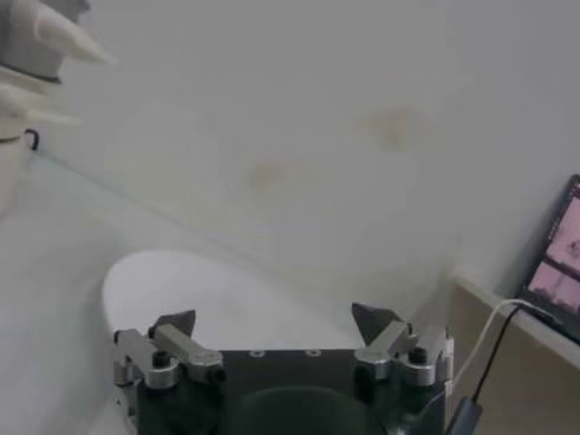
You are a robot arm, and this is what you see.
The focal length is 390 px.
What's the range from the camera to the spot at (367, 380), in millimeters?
The camera is separated from the spot at (367, 380) by 153 millimeters.
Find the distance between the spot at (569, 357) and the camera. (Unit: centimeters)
The spot at (569, 357) is at a depth of 47.8 centimeters.
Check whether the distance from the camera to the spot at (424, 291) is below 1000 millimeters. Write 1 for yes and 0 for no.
1
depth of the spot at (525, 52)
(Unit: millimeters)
Seen from the camera, the spot at (525, 52) lies at a depth of 687 millimeters.
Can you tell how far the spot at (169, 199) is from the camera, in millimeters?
The spot at (169, 199) lies at roughly 651 millimeters from the camera.
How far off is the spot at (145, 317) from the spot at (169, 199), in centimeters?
The spot at (169, 199) and the spot at (145, 317) are 35.1 centimeters apart.
